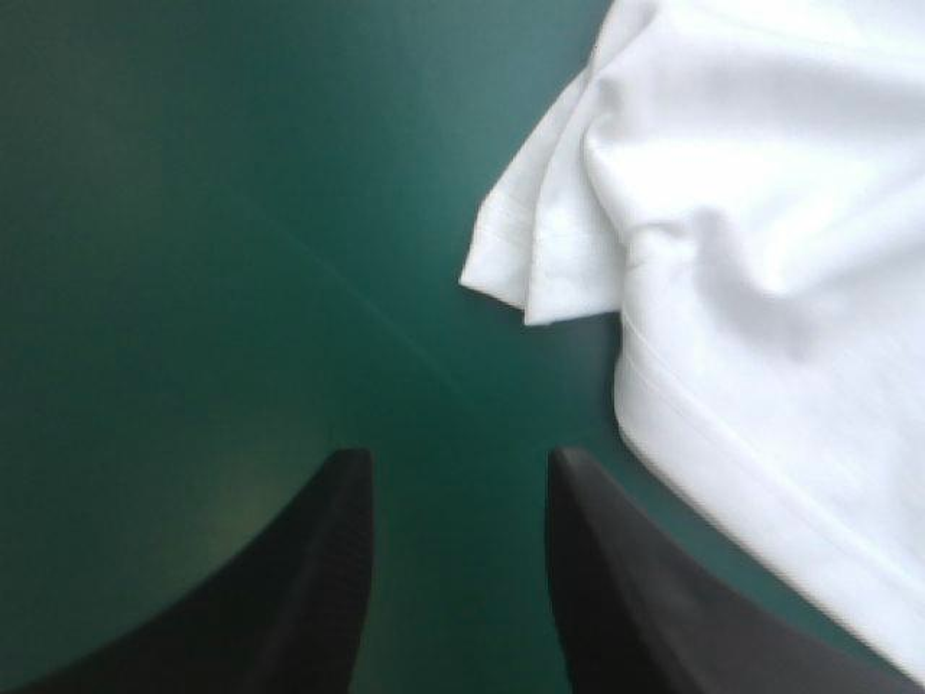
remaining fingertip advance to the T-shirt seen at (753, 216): 100 mm
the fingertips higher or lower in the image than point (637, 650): higher
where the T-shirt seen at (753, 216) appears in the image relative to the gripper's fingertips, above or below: above
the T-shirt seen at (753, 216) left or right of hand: right
